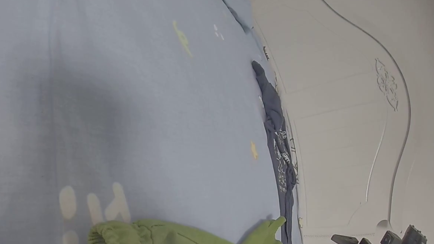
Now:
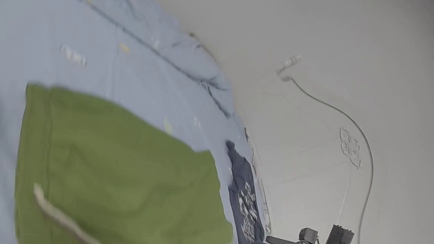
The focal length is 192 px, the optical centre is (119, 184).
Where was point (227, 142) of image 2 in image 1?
[253, 64]
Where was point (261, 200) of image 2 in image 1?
[289, 136]
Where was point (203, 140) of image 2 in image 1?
[229, 58]
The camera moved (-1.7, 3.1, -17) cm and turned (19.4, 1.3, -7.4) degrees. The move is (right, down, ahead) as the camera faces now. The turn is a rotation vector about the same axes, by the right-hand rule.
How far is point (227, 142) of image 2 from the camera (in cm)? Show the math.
Same point in image 1: (253, 64)
Lens distortion: too large to triangulate
Depth by eye ≈ 70.0 cm
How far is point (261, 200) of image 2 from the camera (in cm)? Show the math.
Same point in image 1: (289, 136)
Lens distortion: too large to triangulate
Depth by eye ≈ 87.0 cm
